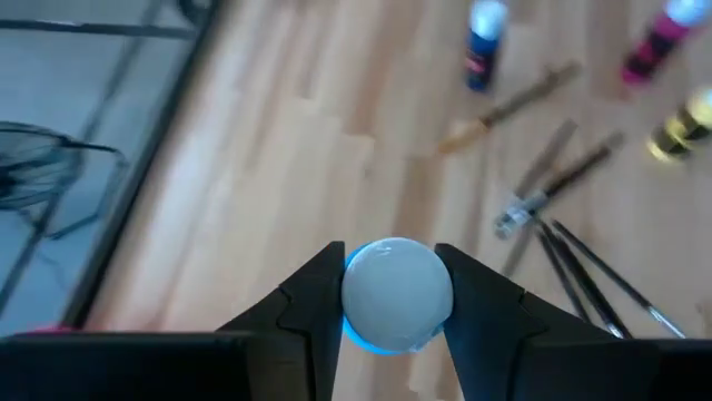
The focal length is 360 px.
Input: What distance separates the small blue paint pot at column 395, row 295 from the camera (cm)? Use a full sentence.
Output: The distance from the camera to the small blue paint pot at column 395, row 295 is 8.5cm.
Input: What is the depth value of pixel column 539, row 163 (cm)? Use a full sentence.
Output: In this image, the depth of pixel column 539, row 163 is roughly 36.7cm.
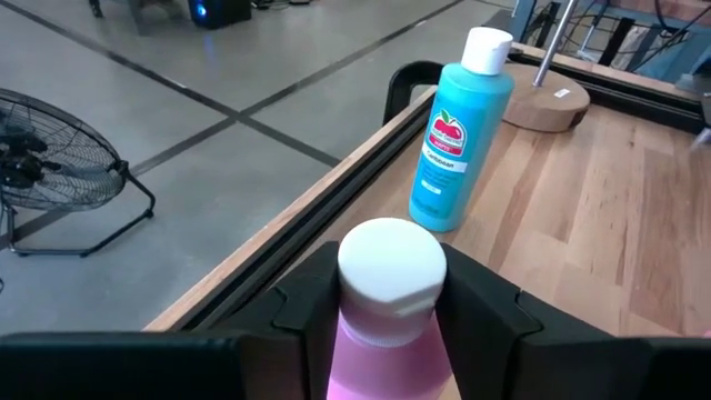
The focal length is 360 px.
Input: What distance separates the white cap at column 391, row 263 from the camera (cm)? Use a full sentence.
Output: The distance from the camera to the white cap at column 391, row 263 is 8.6cm.
Input: What is the depth value of the teal bottle at column 458, row 136 (cm)? Use a full sentence.
Output: In this image, the depth of the teal bottle at column 458, row 136 is roughly 25.1cm.
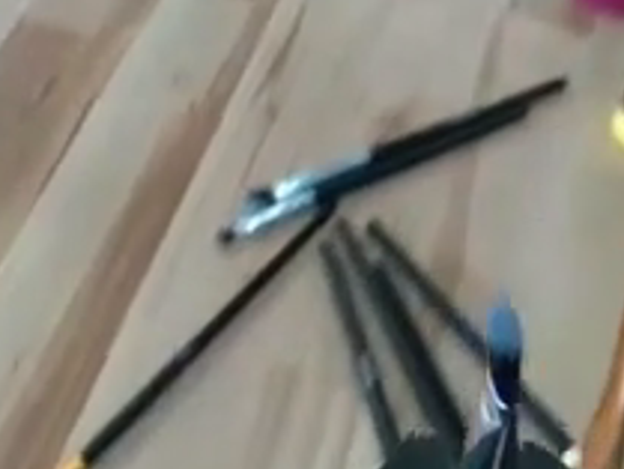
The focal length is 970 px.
Input: What distance separates pixel column 386, row 43 from the camera (cm)? Use a full sentence.
Output: The distance from the camera to pixel column 386, row 43 is 40.4cm.
Input: What is the depth value of pixel column 243, row 416 (cm)? Use a full sentence.
Output: In this image, the depth of pixel column 243, row 416 is roughly 28.7cm.
